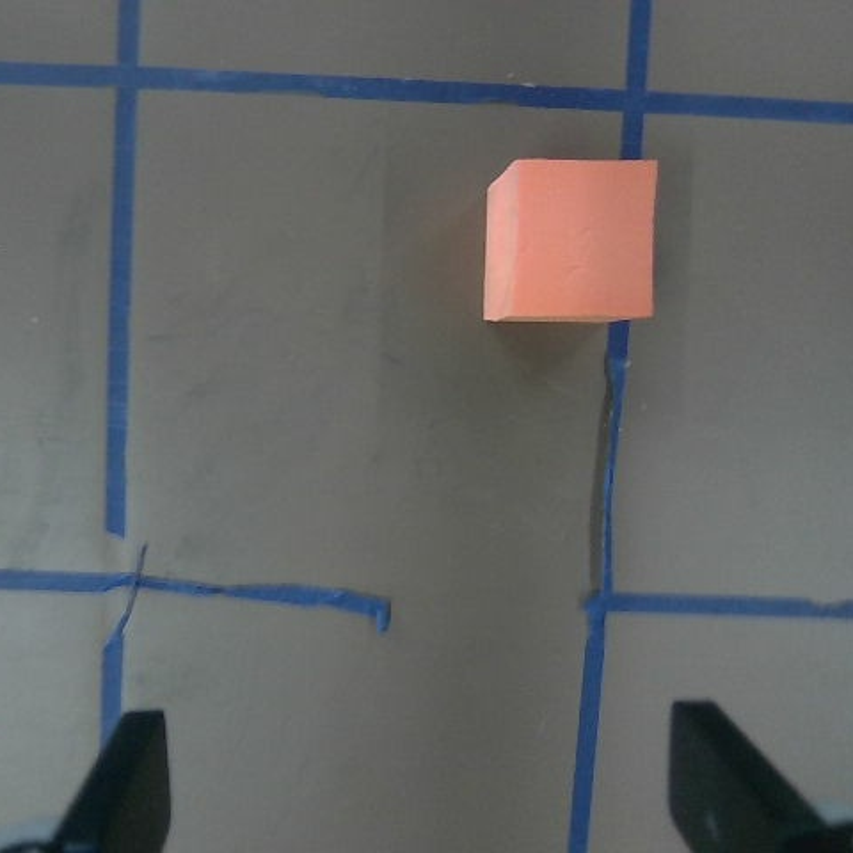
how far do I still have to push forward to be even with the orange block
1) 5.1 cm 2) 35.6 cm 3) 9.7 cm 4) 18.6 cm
4)

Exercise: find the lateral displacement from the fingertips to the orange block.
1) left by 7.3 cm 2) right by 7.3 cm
2)

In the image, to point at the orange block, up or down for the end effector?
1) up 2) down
1)

